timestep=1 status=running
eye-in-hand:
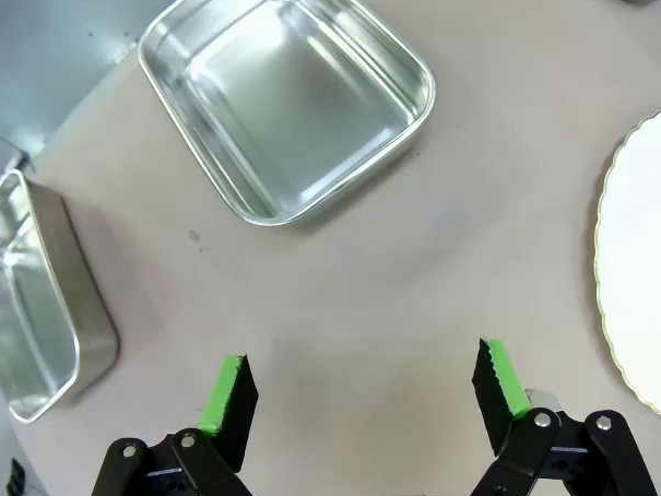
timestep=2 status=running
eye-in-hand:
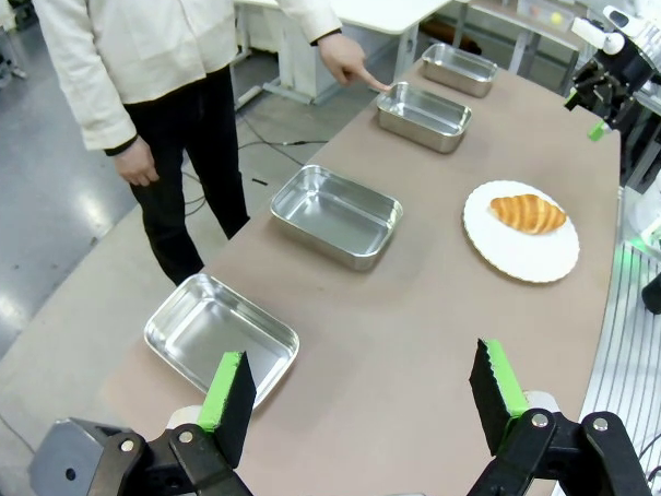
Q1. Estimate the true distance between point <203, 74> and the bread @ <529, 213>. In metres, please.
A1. 0.723

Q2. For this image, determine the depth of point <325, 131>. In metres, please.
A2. 2.187

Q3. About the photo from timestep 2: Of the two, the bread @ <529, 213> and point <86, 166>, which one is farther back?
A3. point <86, 166>

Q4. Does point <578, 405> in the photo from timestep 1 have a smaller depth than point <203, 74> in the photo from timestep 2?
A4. Yes.

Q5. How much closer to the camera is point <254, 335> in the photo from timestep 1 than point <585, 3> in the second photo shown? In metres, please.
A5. 1.537

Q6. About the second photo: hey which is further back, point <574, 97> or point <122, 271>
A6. point <122, 271>

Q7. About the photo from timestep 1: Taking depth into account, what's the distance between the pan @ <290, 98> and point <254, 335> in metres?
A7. 0.158

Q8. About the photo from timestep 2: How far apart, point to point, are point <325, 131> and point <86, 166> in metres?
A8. 1.430

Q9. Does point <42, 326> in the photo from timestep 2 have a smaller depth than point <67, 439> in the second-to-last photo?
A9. No.

